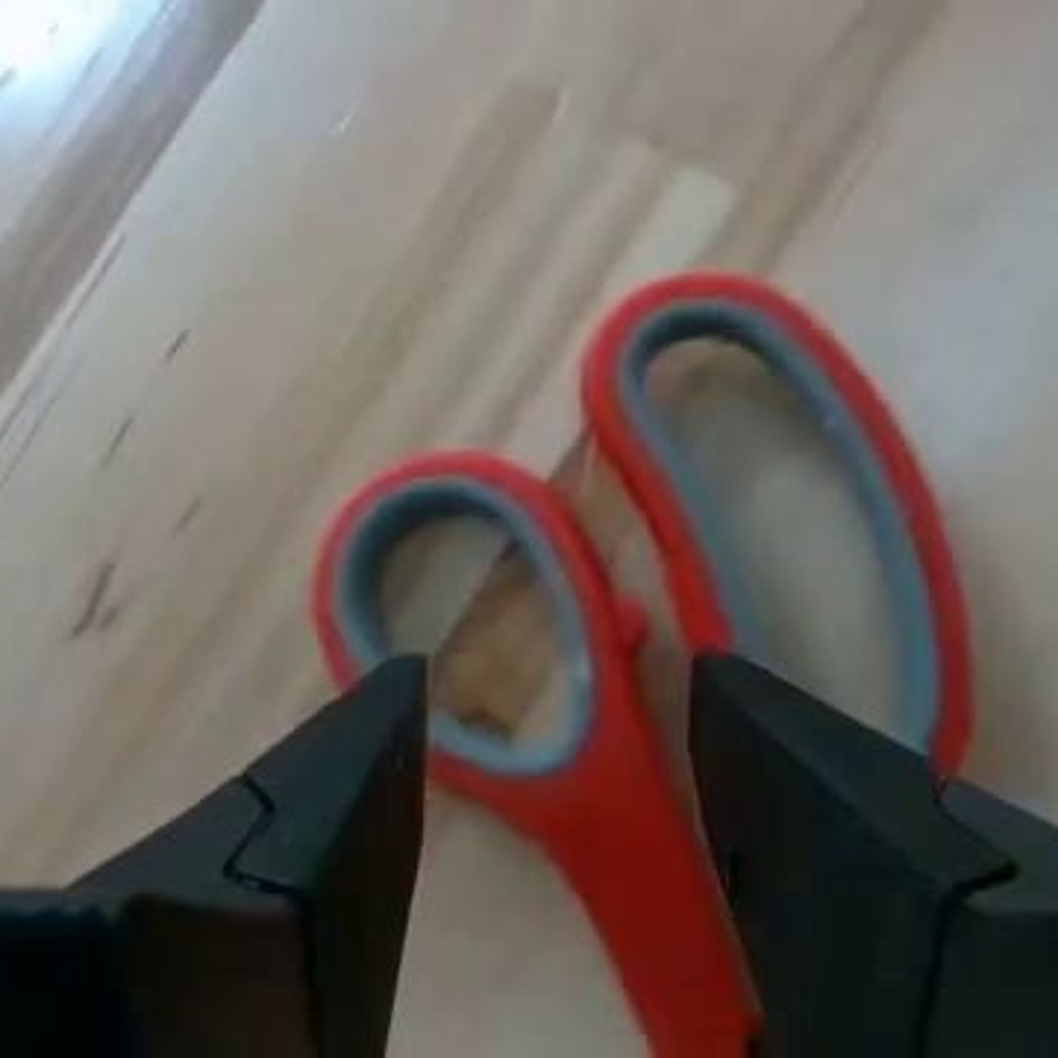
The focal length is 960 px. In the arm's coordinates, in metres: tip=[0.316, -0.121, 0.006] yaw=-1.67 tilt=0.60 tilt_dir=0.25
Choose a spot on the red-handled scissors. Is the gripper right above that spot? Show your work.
Red-handled scissors: pixel (577, 789)
Going straight down, the gripper lands at: (592, 706)
Gap right in the image ≈ -0.003 m
Gap up in the image ≈ -0.011 m
Image right, in the arm's axes = (cos(yaw), sin(yaw)) = (cos(-1.67), sin(-1.67)) = (-0.099, -0.995)
Image up, in the arm's axes = (-sin(yaw), cos(yaw)) = (0.995, -0.099)
Move = gap right · image right + gap up · image up = -0.003 · (-0.099, -0.995) + (-0.011) · (0.995, -0.099) = (-0.011, 0.004) m
Target = tip + move = (0.316, -0.121) + (-0.011, 0.004) = (0.305, -0.117) m
Distance to move = √((-0.011)² + 0.004²) = 0.012 m
Lined up (within 0.02 m)? 0.012 < 0.02, so yes
